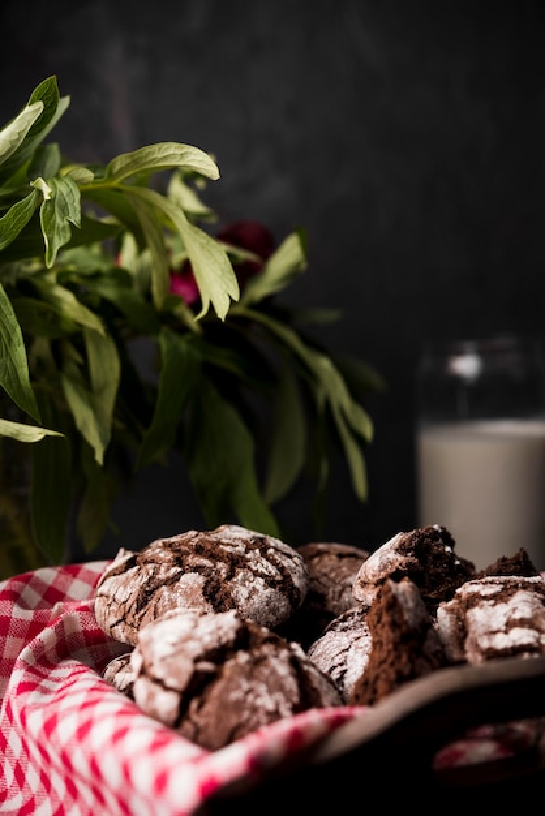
> Give me the depth of the green leaf at pixel <329, 396>.
67.7 centimetres
> What distance is there between point <194, 59> and the green leaf at pixel <329, 396>?
24.3 centimetres
> How far is the cocoa powder dusted cookie at pixel <202, 579> located from point <64, 657>?
5.7 centimetres
> What's the depth to the cocoa powder dusted cookie at pixel <202, 579>?
43.8 centimetres
> From point <207, 656>, how far is point <129, 101>?
48.5 centimetres
> Depth of point <194, 59> minus depth of point <207, 656>?
43.0 centimetres
> What's the camera's distance to point <64, 657>?
46.4 centimetres
> What depth would a depth sensor at the camera report for point <129, 101>?
81.8 centimetres
